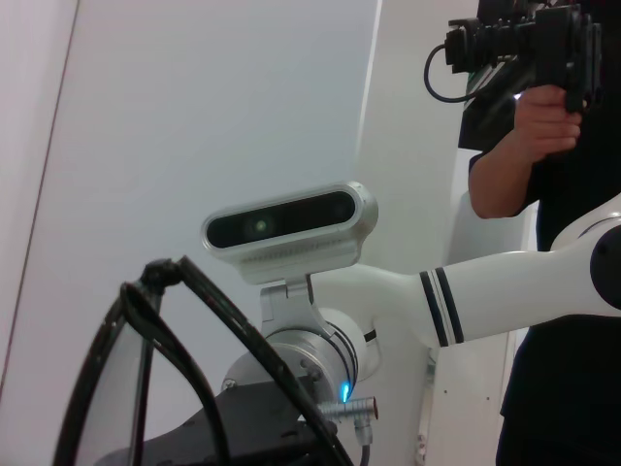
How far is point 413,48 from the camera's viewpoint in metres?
1.891

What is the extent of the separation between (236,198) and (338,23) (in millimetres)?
251

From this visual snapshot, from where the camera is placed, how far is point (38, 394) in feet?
2.433

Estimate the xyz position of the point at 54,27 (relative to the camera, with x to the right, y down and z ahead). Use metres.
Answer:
(-0.309, -0.258, 0.740)

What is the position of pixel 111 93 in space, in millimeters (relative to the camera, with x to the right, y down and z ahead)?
(-246, -182, 759)

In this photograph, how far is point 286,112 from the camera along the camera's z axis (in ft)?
2.413

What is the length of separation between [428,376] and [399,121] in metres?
0.802

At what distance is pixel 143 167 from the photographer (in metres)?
0.750

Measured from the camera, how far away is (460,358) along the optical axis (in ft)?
6.012

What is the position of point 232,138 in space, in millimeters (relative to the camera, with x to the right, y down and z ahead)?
(-90, -122, 741)

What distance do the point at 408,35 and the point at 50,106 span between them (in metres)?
1.400

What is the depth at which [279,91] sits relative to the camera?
2.421 ft

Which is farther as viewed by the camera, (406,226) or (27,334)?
(406,226)

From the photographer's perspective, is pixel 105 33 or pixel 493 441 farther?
pixel 493 441

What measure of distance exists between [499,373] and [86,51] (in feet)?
4.985

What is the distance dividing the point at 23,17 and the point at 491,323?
1.967ft

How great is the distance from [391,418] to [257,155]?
51.88 inches

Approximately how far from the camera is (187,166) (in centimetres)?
74.4

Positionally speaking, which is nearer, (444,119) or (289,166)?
(289,166)

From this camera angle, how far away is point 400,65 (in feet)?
6.170

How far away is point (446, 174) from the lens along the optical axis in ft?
6.144
